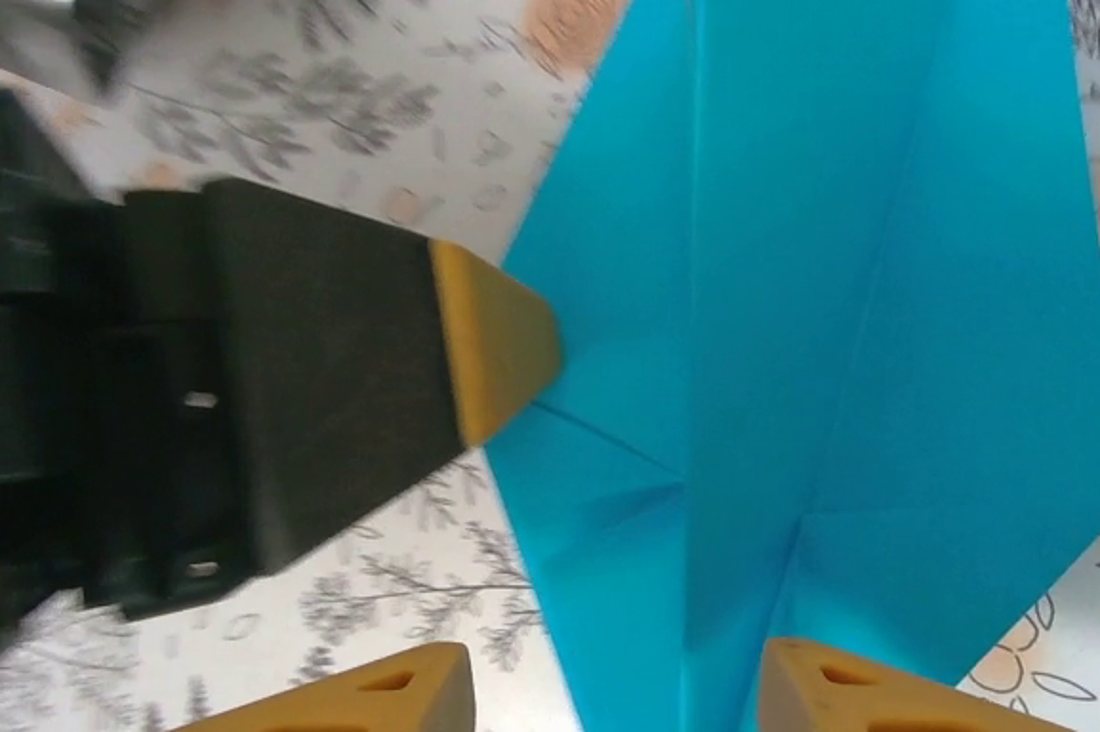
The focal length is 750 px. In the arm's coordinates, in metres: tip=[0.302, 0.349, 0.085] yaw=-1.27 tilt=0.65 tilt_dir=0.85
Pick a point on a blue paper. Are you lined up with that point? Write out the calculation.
Blue paper: at (832, 418)
Spot straight below the gripper: (719, 606)
Gap right in the image ~ 0.021 m
Gap up in the image ~ 0.036 m
Image right, in the arm's axes = (cos(yaw), sin(yaw)) = (cos(-1.27), sin(-1.27)) = (0.296, -0.955)
Image up, in the arm's axes = (-sin(yaw), cos(yaw)) = (0.955, 0.296)
Move = gap right * image right + gap up * image up = 0.021 * (0.296, -0.955) + 0.036 * (0.955, 0.296) = (0.041, -0.009) m
Target = tip + move = (0.302, 0.349) + (0.041, -0.009) = (0.343, 0.340) m
Distance to move = sqrt(0.041**2 + (-0.009)**2) = 0.042 m
Lined up (within 0.02 m)? 0.042 >= 0.02, so no
